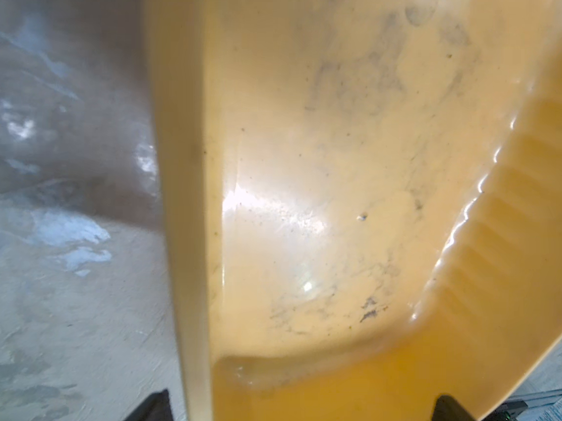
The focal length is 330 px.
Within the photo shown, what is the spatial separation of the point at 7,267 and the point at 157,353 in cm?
7.0

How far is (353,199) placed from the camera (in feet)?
0.457

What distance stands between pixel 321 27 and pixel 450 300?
16.1 centimetres

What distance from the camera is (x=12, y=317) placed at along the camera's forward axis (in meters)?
0.126

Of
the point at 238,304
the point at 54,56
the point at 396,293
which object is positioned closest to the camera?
the point at 54,56

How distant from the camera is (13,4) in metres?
0.083

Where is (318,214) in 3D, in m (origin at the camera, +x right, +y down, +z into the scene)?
(0.016, 0.002, 0.138)

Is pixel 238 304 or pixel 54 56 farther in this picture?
pixel 238 304

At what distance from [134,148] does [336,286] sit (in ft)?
0.358

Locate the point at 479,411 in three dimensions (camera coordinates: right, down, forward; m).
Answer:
(0.109, 0.103, 0.167)

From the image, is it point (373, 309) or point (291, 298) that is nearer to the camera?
point (291, 298)

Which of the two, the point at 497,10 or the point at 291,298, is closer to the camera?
the point at 497,10

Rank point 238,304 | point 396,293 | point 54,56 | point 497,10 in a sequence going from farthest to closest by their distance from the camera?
point 396,293, point 238,304, point 497,10, point 54,56

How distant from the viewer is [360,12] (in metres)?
0.101

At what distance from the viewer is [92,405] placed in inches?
6.46

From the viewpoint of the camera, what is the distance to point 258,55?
0.328 feet

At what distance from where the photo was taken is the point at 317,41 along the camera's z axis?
4.03 inches

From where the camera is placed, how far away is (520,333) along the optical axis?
0.494 feet

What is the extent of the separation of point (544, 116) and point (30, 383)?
0.241 metres

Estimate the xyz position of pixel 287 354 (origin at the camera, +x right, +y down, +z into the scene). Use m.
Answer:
(0.004, 0.078, 0.186)

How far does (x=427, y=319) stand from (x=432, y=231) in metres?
0.066

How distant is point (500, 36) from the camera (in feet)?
0.387

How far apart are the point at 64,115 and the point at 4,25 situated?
21 mm
